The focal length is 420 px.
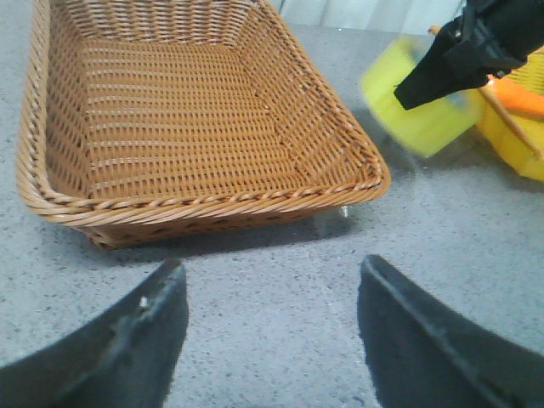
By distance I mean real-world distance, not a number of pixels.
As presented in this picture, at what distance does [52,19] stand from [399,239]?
34.2cm

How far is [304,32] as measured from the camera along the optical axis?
62.8 centimetres

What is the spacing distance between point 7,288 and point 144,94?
0.692 feet

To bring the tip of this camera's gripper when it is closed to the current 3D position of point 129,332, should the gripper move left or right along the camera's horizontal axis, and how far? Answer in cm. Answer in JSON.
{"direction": "left", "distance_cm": 2.4}

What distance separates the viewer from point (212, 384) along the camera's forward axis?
0.235 meters

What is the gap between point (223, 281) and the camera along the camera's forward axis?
0.283 meters

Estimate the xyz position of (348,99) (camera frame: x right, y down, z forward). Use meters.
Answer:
(0.094, -0.108, 0.515)

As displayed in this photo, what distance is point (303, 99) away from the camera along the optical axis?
15.34 inches

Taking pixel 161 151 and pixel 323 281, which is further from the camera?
pixel 161 151

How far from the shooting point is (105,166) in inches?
12.32

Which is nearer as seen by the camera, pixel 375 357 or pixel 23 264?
pixel 375 357

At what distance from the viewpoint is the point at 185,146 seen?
0.355m

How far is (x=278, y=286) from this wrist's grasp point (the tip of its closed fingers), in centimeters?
18.0

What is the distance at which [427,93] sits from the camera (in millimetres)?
341

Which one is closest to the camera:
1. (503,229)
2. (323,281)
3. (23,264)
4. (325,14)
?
(23,264)

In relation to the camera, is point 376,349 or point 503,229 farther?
point 503,229

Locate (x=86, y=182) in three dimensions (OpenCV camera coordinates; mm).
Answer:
(-129, -3, 293)

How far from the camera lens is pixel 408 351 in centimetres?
8.1

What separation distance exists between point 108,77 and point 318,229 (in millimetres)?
242

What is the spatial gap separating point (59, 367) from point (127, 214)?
0.171 metres

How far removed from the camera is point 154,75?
42.0 cm

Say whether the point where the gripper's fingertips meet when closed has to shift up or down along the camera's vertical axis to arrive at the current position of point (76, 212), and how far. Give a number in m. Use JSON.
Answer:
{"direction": "up", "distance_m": 0.020}

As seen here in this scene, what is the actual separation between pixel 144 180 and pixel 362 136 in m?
0.172

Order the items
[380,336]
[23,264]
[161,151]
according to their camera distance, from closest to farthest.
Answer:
[380,336] → [23,264] → [161,151]

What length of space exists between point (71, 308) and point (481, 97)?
456mm

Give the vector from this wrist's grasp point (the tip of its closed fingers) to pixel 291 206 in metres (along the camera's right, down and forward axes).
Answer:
(0.012, -0.021, 0.143)

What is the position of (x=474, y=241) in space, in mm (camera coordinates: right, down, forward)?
(182, 49, 381)
